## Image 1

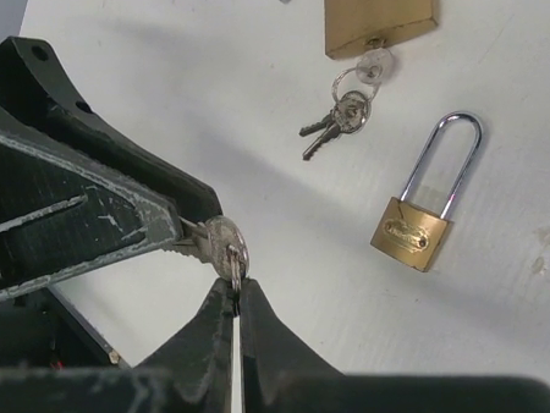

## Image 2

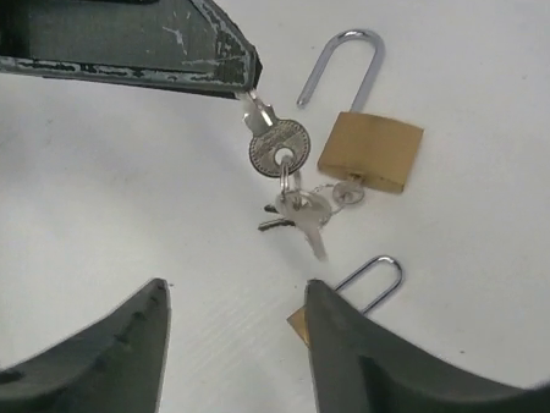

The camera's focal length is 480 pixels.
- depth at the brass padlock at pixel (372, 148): 310 mm
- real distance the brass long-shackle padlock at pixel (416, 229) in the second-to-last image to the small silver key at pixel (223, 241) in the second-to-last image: 117 mm
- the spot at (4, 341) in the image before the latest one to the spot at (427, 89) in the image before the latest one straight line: 355 mm
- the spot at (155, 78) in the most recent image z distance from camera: 140 mm
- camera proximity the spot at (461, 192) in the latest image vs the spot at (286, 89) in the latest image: the spot at (461, 192) in the latest image
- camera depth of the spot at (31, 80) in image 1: 185 mm
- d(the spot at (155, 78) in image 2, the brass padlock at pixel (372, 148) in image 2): 195 mm
